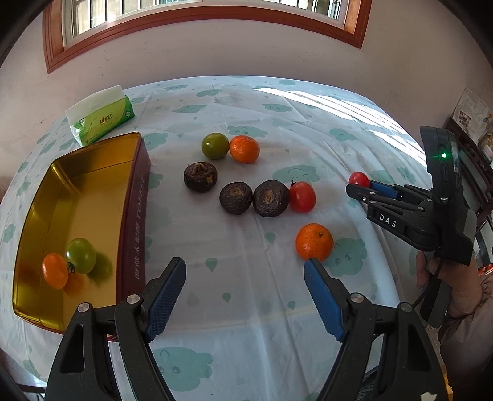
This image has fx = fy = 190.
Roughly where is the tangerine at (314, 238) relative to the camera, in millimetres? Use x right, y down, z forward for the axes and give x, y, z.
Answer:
[62, 26, 162]
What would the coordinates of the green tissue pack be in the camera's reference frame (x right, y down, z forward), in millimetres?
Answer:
[-269, -195, 258]
